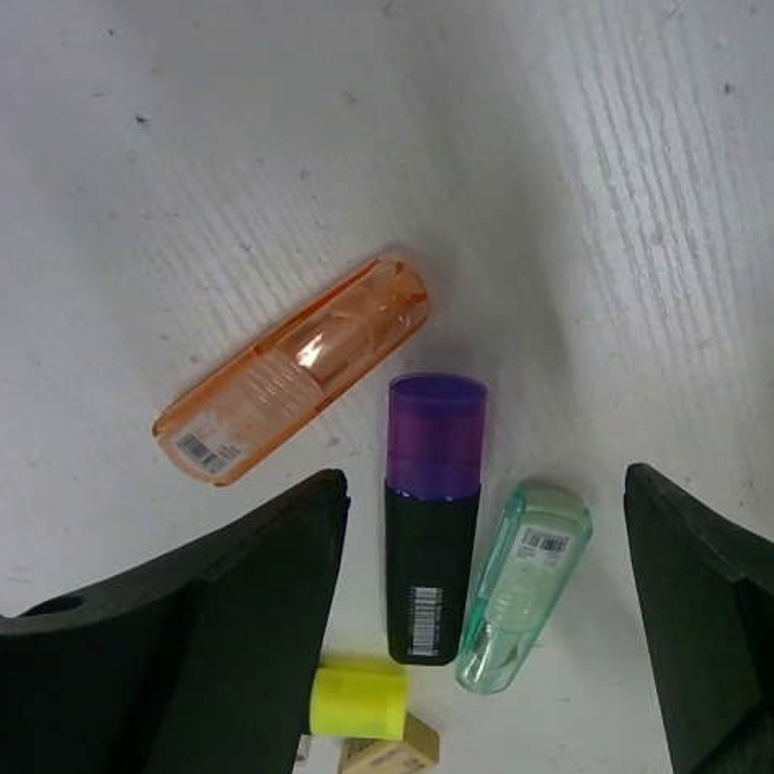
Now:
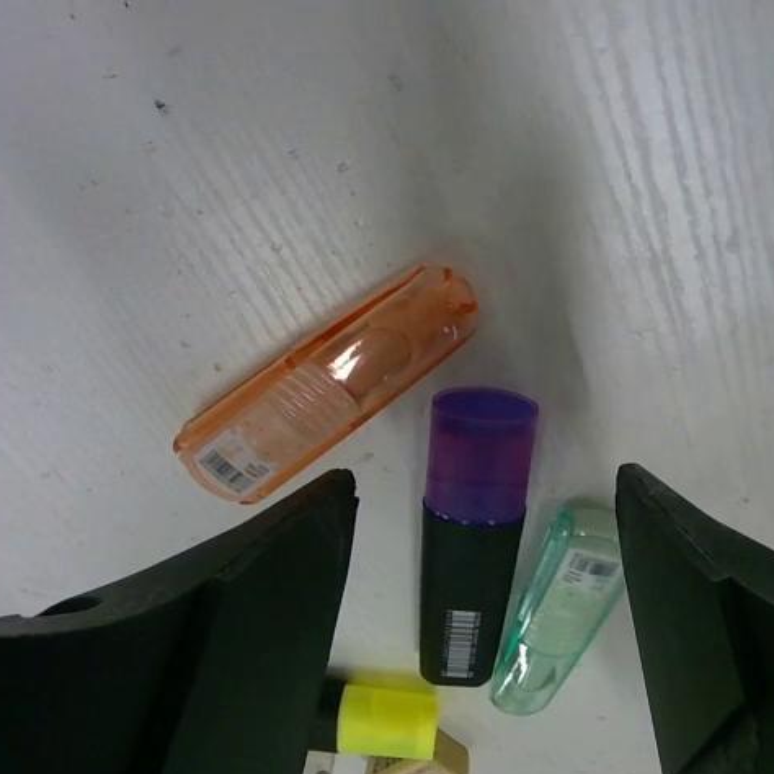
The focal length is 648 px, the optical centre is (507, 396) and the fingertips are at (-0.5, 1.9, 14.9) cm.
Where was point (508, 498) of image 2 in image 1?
[464, 475]
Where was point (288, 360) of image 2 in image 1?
[256, 347]
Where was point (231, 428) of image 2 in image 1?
[205, 412]
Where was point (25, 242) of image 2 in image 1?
[19, 243]
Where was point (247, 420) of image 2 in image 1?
[220, 404]
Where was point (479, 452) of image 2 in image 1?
[434, 431]
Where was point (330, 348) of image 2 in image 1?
[295, 336]
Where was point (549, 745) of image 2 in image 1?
[516, 727]
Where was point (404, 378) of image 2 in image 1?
[363, 363]
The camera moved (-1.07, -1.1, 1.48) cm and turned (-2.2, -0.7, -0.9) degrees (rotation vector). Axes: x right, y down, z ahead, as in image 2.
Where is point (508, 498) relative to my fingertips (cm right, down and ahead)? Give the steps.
In image 1: (464, 475)
Lens distortion: small
Without the rotation = (464, 475) rotated by (2.2, 0.7, 0.9) degrees = (471, 449)
Shift in y = 449 - 498 = -49 px
Pixels from centre = 449 - 396 = 53 px
Depth = (focal length × move down - pixels from centre × move ahead) / shift = (648 × (-1.1) - 53 × 1.48) / (-49) = (-712.8 - 78.44) / (-49) = -791.24 / (-49) = 16.1 cm
Right of the camera = (x - centre x) × depth / focal length = (508 - 507) × 16.1 / 648 = 0.0 cm
Down from the camera = (y - centre y) × depth / focal length = (498 - 396) × 16.1 / 648 = 2.5 cm
Offset = (right, down, depth) - fingertips = (0.0, 2.5, 16.1) - (-0.5, 1.9, 14.9) = (0.5, 0.6, 1.2) cm
If I closed now, would that point be between the fingertips? maybe
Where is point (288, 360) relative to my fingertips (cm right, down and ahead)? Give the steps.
In image 1: (256, 347)
Lens distortion: small
Without the rotation = (256, 347) rotated by (2.2, 0.7, 0.9) degrees = (265, 318)
Shift in y = 318 - 360 = -42 px
Pixels from centre = 318 - 396 = -78 px
Depth = (focal length × move down - pixels from centre × move ahead) / shift = (648 × (-1.1) - (-78) × 1.48) / (-42) = (-712.8 - (-115.44)) / (-42) = -597.36 / (-42) = 14.2 cm
Right of the camera = (x - centre x) × depth / focal length = (288 - 507) × 14.2 / 648 = -4.8 cm
Down from the camera = (y - centre y) × depth / focal length = (360 - 396) × 14.2 / 648 = -0.8 cm
Offset = (right, down, depth) - fingertips = (-4.8, -0.8, 14.2) - (-0.5, 1.9, 14.9) = (-4.3, -2.7, -0.7) cm
If I closed now, would that point be between the fingertips? no
